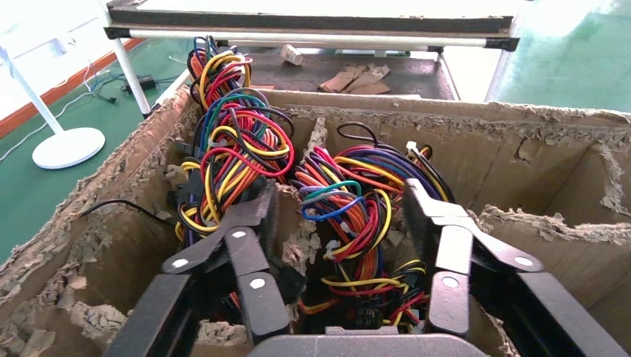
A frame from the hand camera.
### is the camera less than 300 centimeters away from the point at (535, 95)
Yes

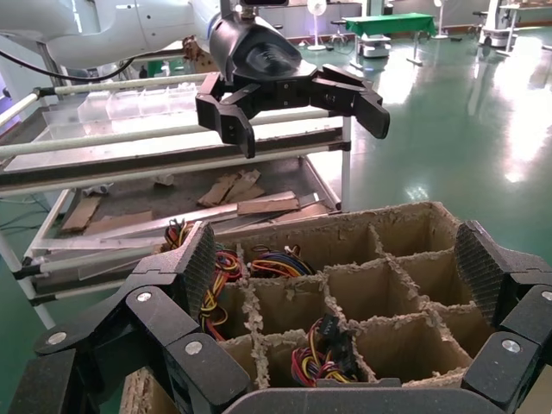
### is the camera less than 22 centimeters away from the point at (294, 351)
No

